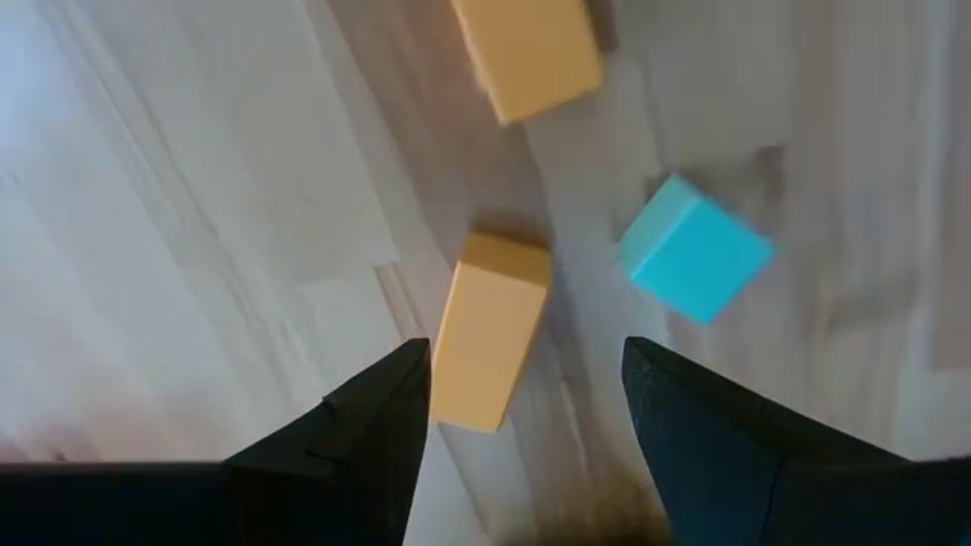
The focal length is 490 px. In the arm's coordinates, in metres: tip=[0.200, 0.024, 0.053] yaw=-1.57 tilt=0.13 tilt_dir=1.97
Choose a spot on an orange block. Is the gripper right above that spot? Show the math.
Orange block: at (501, 281)
Going straight down, the gripper lands at: (539, 291)
Offset right in the picture ~ -0.011 m
Offset up in the picture ~ 0.003 m
Picture right, in the arm's axes = (cos(yaw), sin(yaw)) = (cos(-1.57), sin(-1.57)) = (0.001, -1.000)
Picture up, in the arm's axes = (-sin(yaw), cos(yaw)) = (1.000, 0.001)
Move = offset right * picture right + offset up * picture up = -0.011 * (0.001, -1.000) + 0.003 * (1.000, 0.001) = (0.003, 0.011) m
Target = tip + move = (0.200, 0.024) + (0.003, 0.011) = (0.203, 0.035) m
Distance to move = sqrt(0.003**2 + 0.011**2) = 0.011 m
Lined up (within 0.02 m)? 0.011 < 0.02, so yes
